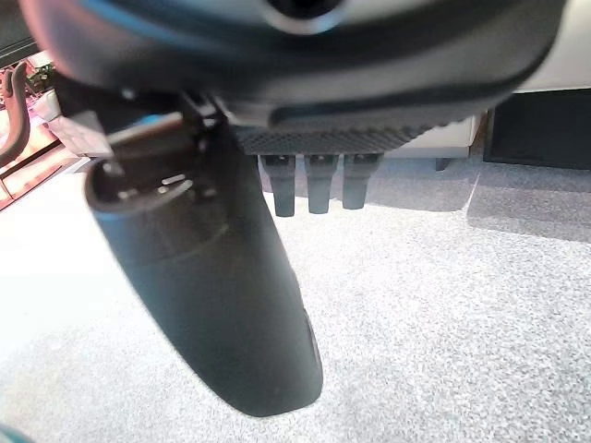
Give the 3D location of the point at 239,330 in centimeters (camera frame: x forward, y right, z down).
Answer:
(6.2, -1.2, 2.2)

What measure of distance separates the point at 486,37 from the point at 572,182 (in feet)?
2.33

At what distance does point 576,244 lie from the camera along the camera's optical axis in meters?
0.45

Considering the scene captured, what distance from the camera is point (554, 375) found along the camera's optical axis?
1.141 feet

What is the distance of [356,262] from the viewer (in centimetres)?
58.8

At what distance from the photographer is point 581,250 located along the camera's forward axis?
43.9 centimetres

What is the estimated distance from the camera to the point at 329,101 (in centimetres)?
5.0

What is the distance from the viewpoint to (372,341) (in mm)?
461

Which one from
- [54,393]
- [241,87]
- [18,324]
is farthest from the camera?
[18,324]

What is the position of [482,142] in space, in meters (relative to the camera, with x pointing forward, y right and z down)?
(0.700, 0.475, -0.224)

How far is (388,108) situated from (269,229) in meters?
0.03

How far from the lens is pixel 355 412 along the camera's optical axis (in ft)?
1.31

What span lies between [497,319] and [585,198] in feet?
1.01

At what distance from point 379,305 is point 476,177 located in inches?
15.56

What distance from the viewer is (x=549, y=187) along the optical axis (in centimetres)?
54.6

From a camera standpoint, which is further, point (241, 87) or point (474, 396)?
point (474, 396)

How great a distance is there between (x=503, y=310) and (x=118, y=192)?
1.724ft

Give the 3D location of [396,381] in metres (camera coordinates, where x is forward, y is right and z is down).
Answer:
(0.408, 0.150, 0.218)

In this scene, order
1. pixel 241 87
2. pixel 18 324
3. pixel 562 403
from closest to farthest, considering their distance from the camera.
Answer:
pixel 241 87 → pixel 562 403 → pixel 18 324

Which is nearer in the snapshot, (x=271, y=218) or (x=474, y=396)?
(x=271, y=218)

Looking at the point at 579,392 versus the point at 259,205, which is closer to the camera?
the point at 259,205

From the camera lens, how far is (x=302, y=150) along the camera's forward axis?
0.08m

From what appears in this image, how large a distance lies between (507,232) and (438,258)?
13.2cm
